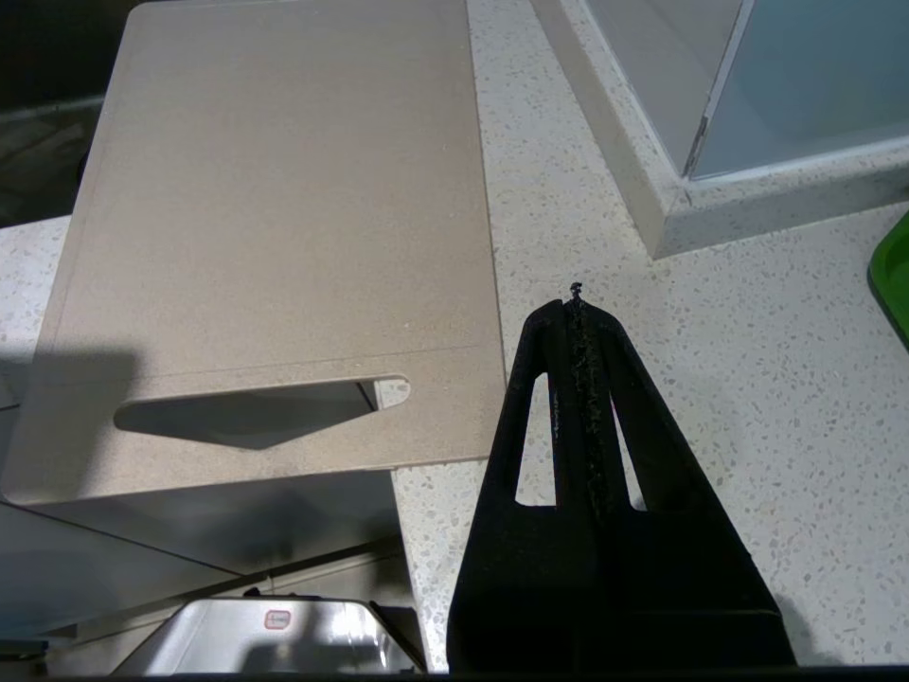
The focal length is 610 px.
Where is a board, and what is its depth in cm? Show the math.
Position in the image: (283, 218)
Edges: (60, 257), (487, 214)
Apparent size = √((487 - 60)² + (257 - 214)²) = 429 px
Real size ≈ 26.2 cm
Distance = focal length × real size / apparent size = 610 × 26.2 / 429 = 37.3 cm
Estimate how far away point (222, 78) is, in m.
0.439
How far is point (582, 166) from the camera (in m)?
0.401
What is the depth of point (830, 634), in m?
0.251
